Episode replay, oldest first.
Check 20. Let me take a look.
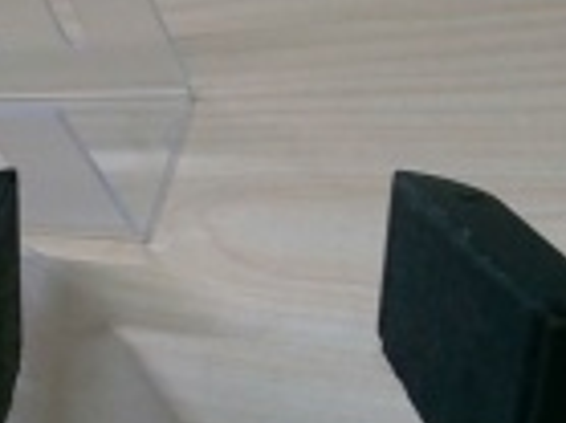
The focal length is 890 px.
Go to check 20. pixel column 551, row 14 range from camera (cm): 30.2
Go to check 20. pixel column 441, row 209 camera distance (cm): 9.5
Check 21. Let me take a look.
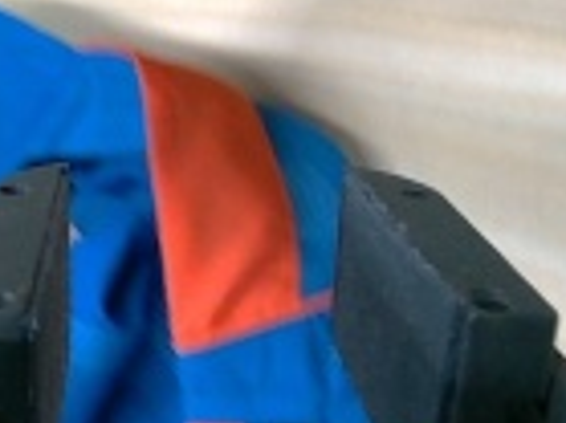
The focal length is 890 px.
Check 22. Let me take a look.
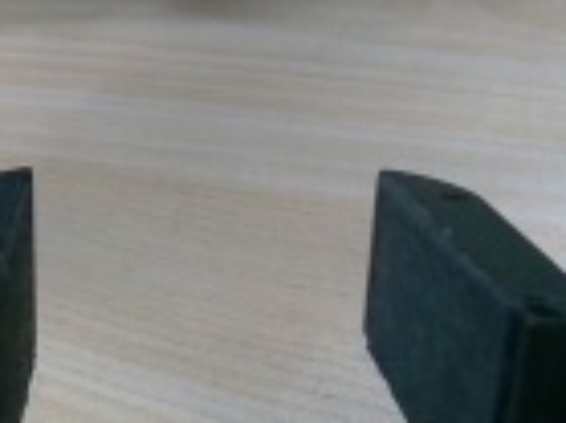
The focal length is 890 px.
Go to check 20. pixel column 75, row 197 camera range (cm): 26.8
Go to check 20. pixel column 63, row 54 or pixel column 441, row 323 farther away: pixel column 63, row 54
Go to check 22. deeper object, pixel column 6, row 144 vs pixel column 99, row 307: pixel column 6, row 144
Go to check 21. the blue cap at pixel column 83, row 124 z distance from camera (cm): 26.0
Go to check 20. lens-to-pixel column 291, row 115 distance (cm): 30.3
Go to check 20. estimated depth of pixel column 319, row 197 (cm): 28.2
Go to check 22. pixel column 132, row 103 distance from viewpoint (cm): 21.8
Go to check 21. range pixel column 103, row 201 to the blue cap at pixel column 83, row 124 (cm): 2.5
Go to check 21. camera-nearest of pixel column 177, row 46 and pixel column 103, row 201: pixel column 103, row 201
